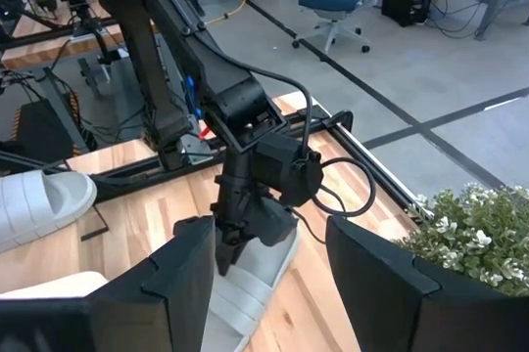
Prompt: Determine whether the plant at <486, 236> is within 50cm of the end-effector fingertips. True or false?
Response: True

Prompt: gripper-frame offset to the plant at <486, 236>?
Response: Right 24.1cm / down 12.3cm / forward 19.3cm

